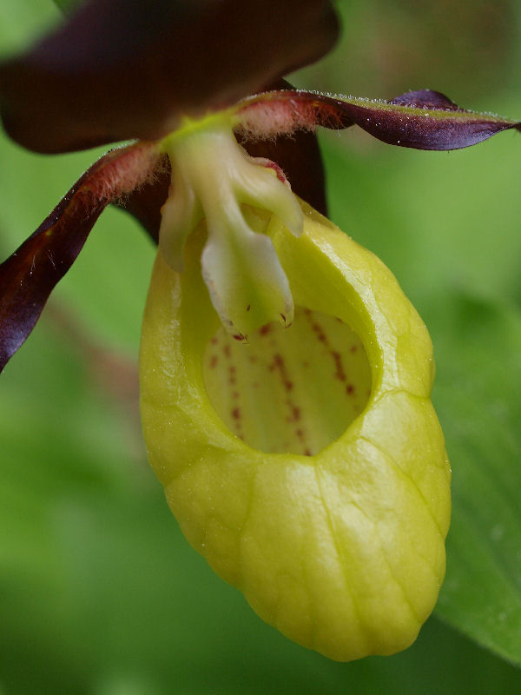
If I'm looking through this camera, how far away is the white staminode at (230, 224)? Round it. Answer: 8 cm
